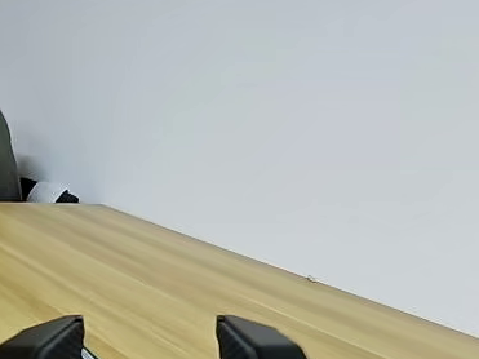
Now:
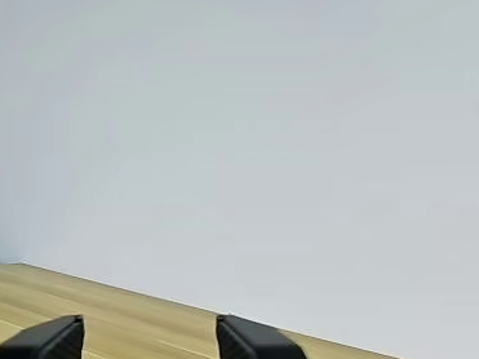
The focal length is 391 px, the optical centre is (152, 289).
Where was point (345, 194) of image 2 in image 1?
[464, 154]
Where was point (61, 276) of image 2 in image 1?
[136, 219]
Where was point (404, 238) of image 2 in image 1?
out of view
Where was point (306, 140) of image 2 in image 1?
[428, 87]
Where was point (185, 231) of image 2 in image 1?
[270, 183]
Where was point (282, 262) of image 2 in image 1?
[373, 225]
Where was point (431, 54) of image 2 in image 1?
out of view
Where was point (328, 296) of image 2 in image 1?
[421, 267]
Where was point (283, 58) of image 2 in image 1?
out of view
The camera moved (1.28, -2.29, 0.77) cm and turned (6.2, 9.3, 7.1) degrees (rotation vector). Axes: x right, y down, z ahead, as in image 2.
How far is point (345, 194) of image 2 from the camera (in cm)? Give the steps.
In image 1: (464, 154)
Lens distortion: small
Without the rotation = (464, 154) rotated by (-6.2, -9.3, -7.1) degrees = (350, 182)
Shift in y = 182 - 194 = -12 px
Pixels from centre = 182 - 289 = -107 px
Depth = (focal length * move down - pixels from centre * move ahead) / shift = (391 * (-2.29) - (-107) * 0.77) / (-12) = (-895.39 - (-82.39)) / (-12) = -813 / (-12) = 67.8 cm
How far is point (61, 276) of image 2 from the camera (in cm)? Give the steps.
In image 1: (136, 219)
Lens distortion: small
Without the rotation = (136, 219) rotated by (-6.2, -9.3, -7.1) degrees = (66, 267)
Shift in y = 267 - 276 = -9 px, too small to triangulate
Estimated depth ≈ 103.1 cm
